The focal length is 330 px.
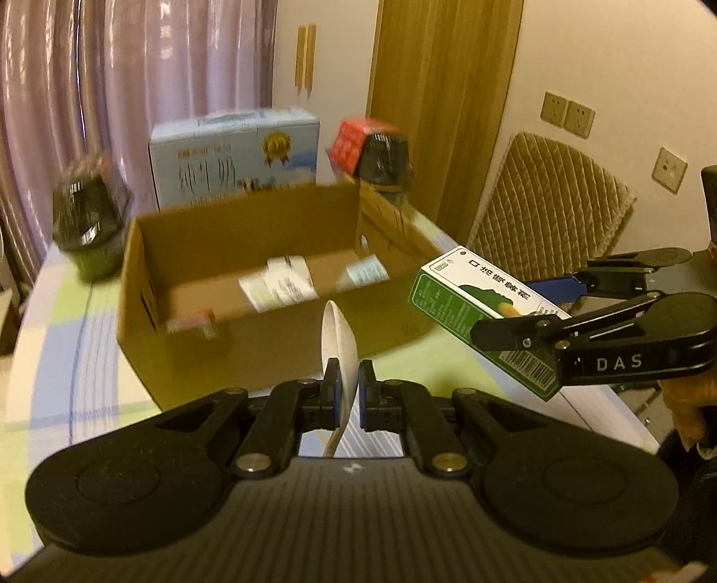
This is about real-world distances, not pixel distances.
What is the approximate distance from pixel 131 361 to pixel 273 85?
1310mm

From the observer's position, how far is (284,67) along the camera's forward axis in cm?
104.4

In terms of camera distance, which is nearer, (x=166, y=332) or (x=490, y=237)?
(x=166, y=332)

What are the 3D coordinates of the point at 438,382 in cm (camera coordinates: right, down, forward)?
(9.8, 11.0, 36.9)

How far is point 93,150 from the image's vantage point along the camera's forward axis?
3.033 feet

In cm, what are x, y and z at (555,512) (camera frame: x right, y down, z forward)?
(3.4, 3.8, 3.9)

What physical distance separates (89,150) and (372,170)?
1165mm

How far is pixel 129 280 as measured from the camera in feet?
0.878

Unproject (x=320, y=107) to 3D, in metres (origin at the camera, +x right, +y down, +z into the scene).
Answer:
(-0.097, -0.523, 0.881)

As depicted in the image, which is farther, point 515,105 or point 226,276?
point 515,105

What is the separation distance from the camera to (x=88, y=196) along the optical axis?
0.336 meters

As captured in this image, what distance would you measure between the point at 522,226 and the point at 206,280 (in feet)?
2.757

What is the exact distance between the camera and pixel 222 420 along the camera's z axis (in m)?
0.074

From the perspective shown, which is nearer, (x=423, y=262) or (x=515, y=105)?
(x=423, y=262)

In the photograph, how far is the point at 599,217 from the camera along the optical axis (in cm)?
65.2

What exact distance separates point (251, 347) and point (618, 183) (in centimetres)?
84.1

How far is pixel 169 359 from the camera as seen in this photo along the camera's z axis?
24.1 centimetres

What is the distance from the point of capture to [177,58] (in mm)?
931

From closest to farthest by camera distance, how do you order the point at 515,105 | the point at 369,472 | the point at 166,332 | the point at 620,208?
the point at 369,472 < the point at 166,332 < the point at 620,208 < the point at 515,105

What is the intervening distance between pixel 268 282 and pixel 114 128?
1.142m

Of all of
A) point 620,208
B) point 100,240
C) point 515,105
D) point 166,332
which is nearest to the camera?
point 166,332

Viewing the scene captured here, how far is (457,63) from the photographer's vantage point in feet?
2.317

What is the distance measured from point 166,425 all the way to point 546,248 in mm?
962
